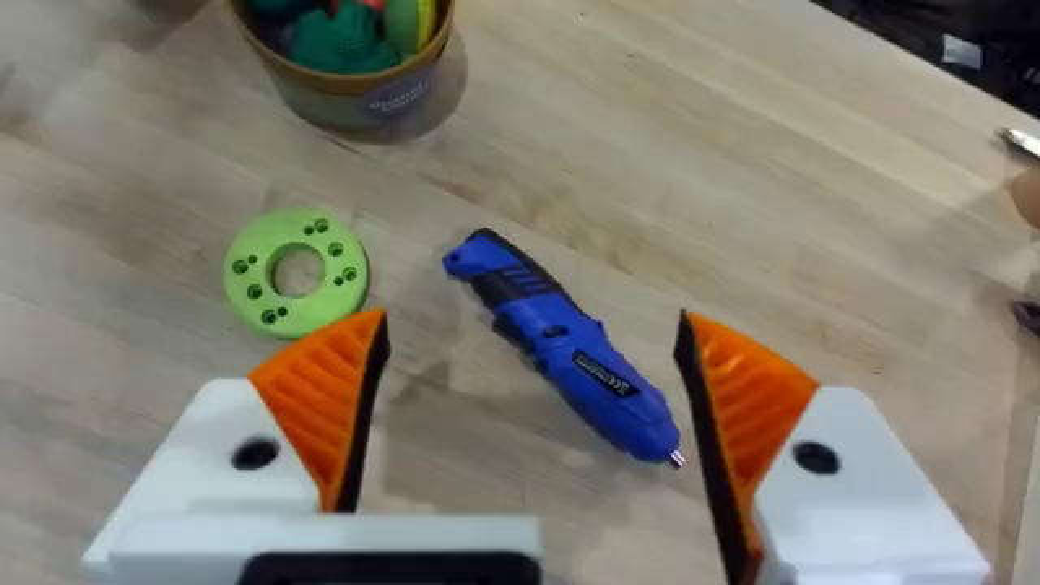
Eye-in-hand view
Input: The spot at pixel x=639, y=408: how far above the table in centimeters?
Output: 4.5cm
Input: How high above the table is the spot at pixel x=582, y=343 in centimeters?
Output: 4.2cm
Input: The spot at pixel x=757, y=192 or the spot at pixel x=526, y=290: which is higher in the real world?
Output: the spot at pixel x=526, y=290
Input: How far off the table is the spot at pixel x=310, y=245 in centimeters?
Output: 1.7cm
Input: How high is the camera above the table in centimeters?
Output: 43.0cm
